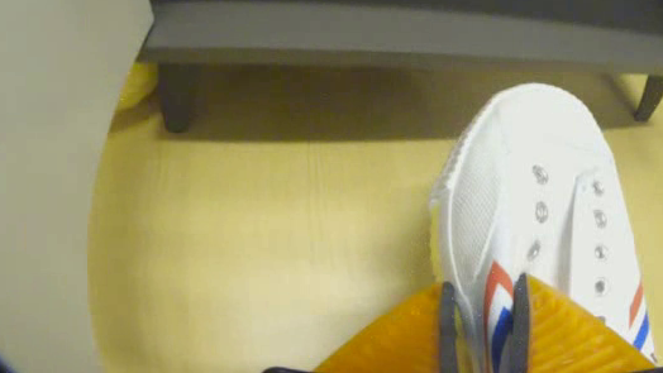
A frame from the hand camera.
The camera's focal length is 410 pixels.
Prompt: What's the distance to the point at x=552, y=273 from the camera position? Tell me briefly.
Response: 118 millimetres from the camera.

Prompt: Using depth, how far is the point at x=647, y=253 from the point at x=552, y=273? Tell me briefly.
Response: Approximately 151 millimetres.

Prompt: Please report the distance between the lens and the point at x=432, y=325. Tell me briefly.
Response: 99 millimetres, roughly.

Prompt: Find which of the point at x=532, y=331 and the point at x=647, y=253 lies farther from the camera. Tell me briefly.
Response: Probably the point at x=647, y=253.

